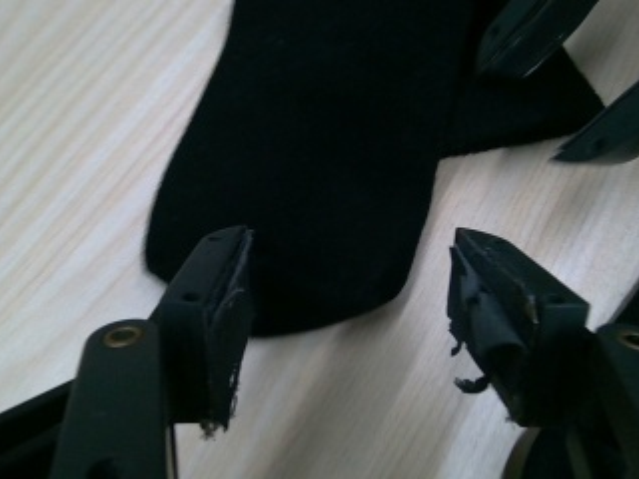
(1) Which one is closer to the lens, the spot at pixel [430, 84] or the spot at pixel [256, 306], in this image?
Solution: The spot at pixel [256, 306]
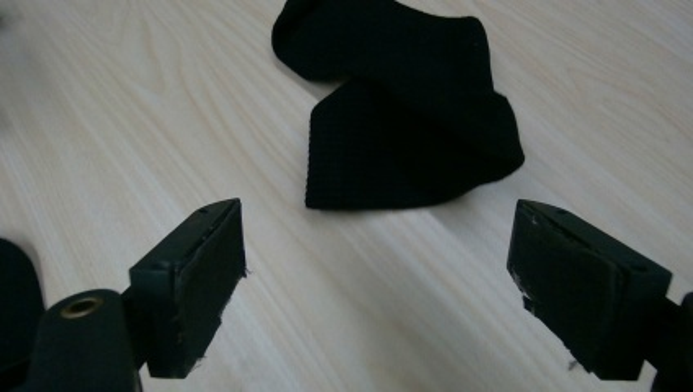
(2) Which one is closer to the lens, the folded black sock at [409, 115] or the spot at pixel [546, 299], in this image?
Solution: The spot at pixel [546, 299]
